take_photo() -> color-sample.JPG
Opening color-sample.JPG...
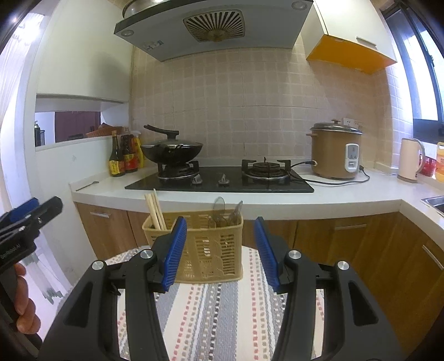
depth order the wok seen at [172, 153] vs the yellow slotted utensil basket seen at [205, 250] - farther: wok
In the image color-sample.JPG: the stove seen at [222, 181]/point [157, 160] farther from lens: point [157, 160]
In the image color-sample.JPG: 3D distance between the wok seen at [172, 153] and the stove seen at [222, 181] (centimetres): 24.8
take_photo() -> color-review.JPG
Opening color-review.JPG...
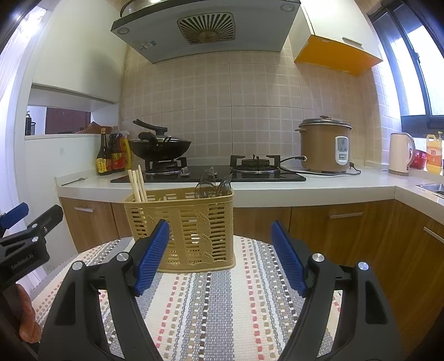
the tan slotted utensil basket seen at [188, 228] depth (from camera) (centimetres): 26.4
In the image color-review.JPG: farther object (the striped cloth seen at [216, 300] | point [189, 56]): point [189, 56]
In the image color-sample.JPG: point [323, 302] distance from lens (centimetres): 22.1
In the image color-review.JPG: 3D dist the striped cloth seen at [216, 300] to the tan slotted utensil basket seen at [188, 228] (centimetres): 12.6
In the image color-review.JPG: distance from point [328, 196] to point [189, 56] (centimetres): 114.4
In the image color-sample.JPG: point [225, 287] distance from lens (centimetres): 30.7
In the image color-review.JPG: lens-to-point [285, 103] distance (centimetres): 93.0
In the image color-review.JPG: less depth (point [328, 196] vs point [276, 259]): point [276, 259]
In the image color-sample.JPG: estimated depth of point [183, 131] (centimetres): 105.4
